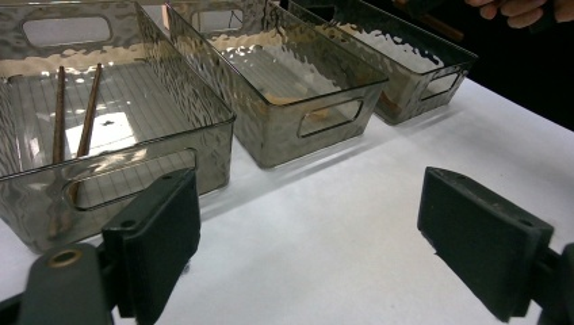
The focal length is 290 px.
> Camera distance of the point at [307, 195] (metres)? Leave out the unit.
0.277
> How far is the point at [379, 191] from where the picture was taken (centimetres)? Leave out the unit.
29.6
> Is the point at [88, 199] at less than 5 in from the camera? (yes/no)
No.
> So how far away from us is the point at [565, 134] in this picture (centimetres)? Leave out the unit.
45.2
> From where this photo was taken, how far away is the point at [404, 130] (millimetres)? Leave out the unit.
384
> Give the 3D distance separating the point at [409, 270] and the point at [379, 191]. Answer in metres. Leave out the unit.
0.083
